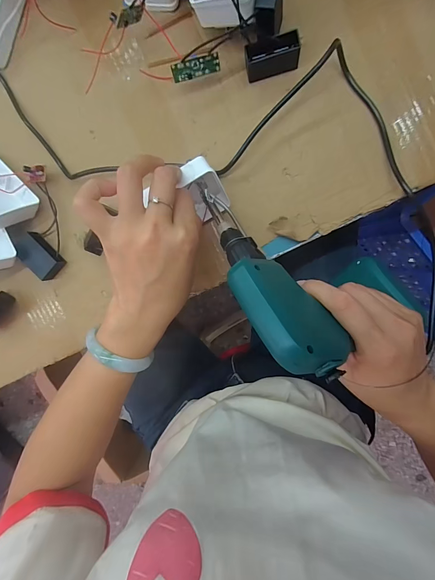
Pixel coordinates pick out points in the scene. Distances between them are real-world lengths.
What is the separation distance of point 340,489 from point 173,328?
347 millimetres

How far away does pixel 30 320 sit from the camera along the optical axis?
0.353 m

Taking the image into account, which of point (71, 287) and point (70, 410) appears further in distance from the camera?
point (71, 287)

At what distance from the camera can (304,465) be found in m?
0.245

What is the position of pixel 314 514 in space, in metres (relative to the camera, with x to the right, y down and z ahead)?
(0.067, 0.156, 0.210)

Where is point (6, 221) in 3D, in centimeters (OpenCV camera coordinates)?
(-21.8, -7.1, 31.2)

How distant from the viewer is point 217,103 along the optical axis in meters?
0.305

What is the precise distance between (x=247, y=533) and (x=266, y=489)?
0.034 metres

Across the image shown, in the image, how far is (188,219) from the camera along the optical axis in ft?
0.742

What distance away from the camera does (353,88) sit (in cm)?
28.7

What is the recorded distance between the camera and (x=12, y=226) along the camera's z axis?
1.065 feet

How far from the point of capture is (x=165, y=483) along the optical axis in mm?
249

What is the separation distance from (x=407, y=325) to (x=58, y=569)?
0.310m

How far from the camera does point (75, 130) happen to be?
325 millimetres

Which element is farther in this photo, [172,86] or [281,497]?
[172,86]

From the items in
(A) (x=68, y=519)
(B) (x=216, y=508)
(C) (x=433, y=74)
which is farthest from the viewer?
(C) (x=433, y=74)

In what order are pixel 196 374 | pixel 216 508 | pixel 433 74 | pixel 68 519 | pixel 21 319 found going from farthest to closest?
pixel 196 374
pixel 21 319
pixel 433 74
pixel 68 519
pixel 216 508

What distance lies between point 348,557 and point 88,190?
29.5 cm

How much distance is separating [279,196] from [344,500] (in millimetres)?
265

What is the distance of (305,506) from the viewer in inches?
8.50

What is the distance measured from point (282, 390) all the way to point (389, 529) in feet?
0.610

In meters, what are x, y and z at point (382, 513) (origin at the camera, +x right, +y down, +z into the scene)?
(0.113, 0.154, 0.207)

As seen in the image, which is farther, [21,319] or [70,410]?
[21,319]
